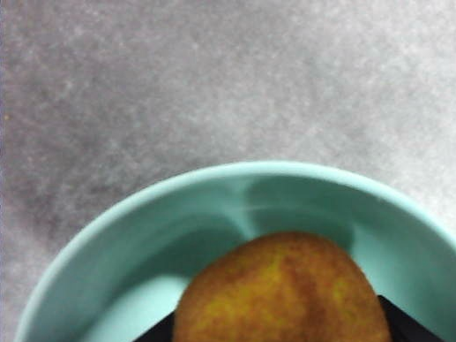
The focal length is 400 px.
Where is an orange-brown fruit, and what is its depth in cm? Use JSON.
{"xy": [282, 338], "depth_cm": 8.0}
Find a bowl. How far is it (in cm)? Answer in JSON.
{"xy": [123, 273], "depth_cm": 11.5}
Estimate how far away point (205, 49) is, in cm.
13.1
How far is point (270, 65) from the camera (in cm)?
13.4
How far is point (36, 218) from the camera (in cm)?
14.0
